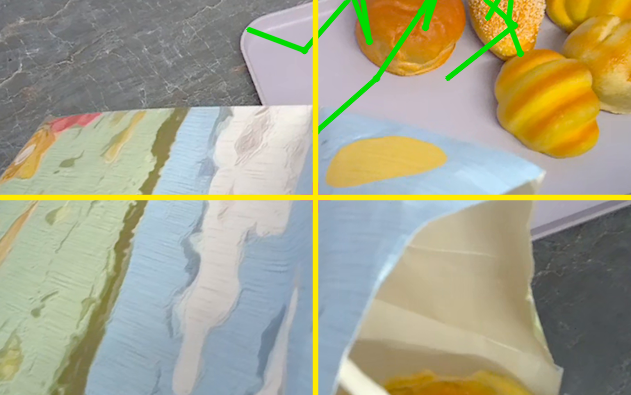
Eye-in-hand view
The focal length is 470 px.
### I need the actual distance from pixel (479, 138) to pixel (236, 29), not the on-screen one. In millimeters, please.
242 mm

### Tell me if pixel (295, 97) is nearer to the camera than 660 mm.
yes

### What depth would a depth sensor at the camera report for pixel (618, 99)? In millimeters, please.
388 mm

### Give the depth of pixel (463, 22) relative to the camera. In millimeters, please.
413 mm

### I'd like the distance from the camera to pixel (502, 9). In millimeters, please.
408 mm

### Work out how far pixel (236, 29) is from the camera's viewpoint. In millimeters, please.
451 mm

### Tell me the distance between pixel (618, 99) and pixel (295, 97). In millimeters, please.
256 mm

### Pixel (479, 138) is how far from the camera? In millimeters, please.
393 mm

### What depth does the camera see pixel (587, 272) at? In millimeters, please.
345 mm

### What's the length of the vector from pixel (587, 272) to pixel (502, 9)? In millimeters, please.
210 mm

